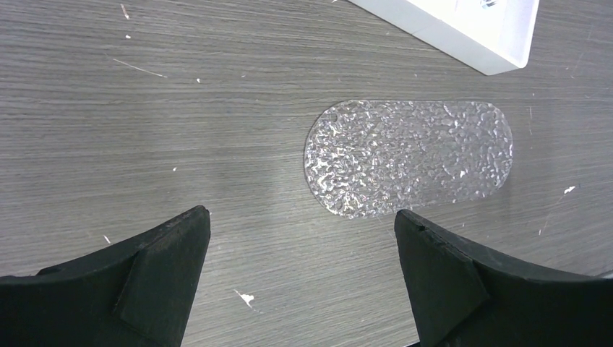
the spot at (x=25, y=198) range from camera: 8.2in.
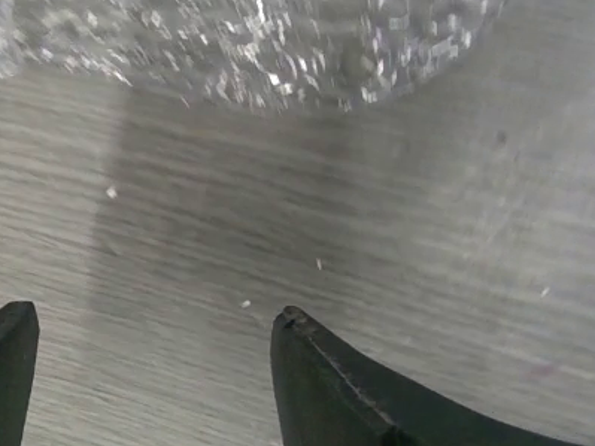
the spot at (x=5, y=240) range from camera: 7.2in.
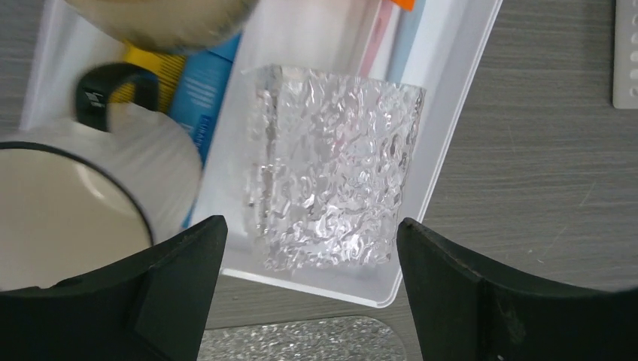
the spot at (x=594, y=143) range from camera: 12.4in.
